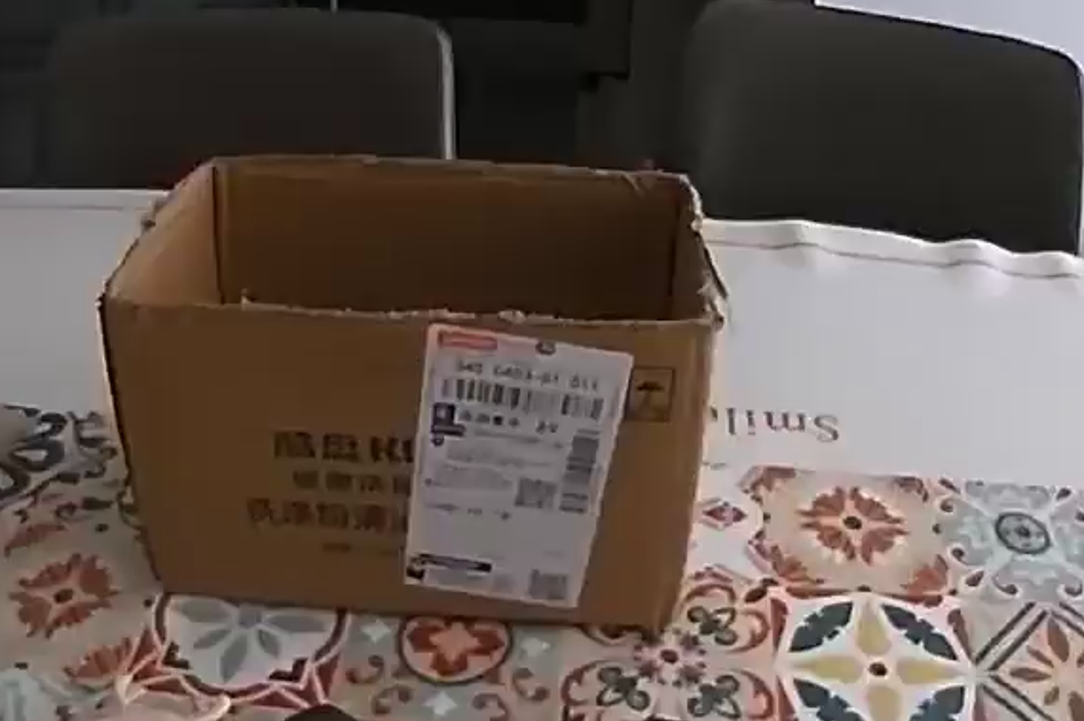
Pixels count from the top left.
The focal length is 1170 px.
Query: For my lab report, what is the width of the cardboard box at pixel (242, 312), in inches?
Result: Just about 9 in.
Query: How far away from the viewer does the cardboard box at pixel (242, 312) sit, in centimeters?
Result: Looks like 43 cm.
